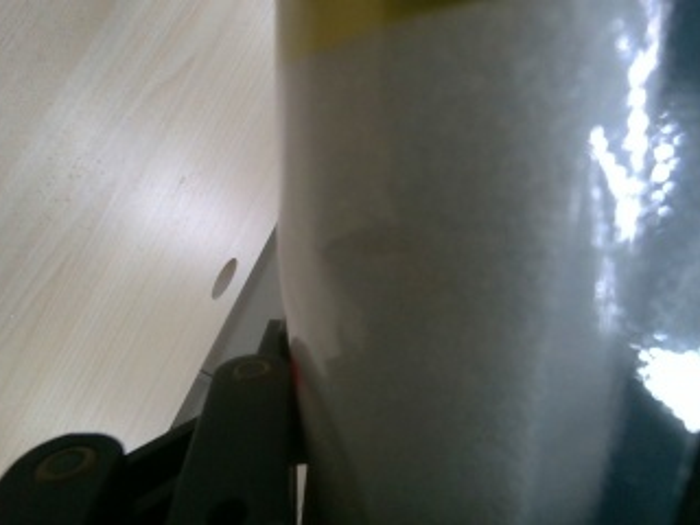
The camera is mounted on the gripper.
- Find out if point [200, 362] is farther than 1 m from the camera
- no
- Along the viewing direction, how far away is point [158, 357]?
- 0.455 m
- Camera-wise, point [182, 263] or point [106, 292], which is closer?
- point [106, 292]
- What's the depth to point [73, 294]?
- 0.278 m
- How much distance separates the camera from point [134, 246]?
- 0.322 m
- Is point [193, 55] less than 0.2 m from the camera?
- no
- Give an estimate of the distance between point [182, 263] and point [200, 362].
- 0.227 m
